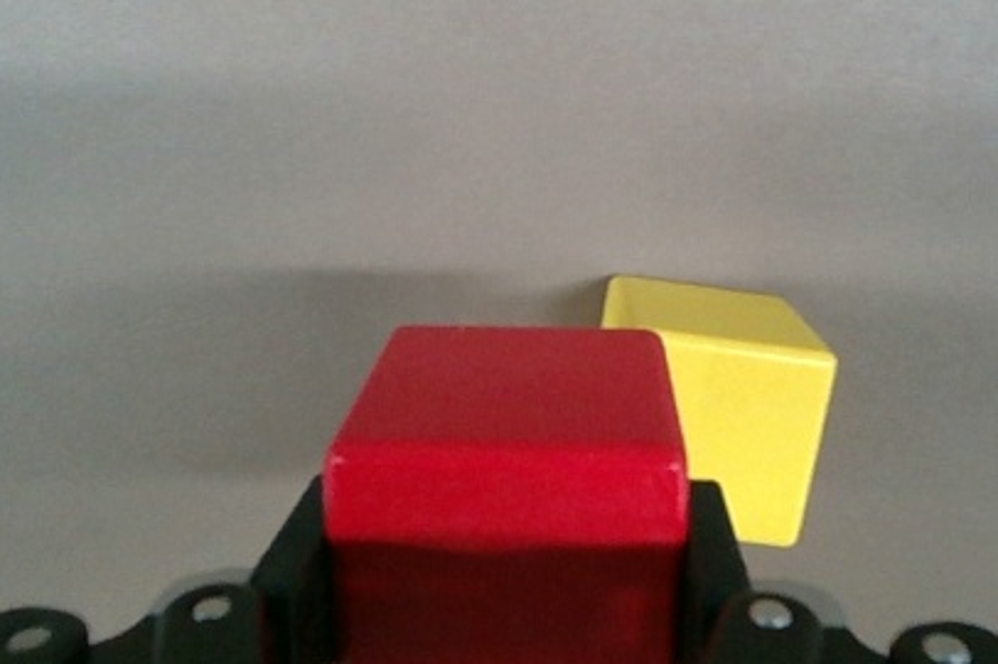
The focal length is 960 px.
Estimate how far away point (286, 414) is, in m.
0.27
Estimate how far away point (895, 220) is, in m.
0.27
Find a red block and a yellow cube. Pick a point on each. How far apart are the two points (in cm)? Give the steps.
Red block: pixel (505, 485), depth: about 13.5 cm
Yellow cube: pixel (750, 367), depth: about 22.1 cm
Gap across the image: about 5.1 cm
Depth gap = 22.1 - 13.5 = 8.6 cm
Distance = sqrt(gap across the image^2 + depth gap^2) = sqrt(5.1^2 + 8.6^2) = 10.0 cm
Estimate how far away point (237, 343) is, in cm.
26.7
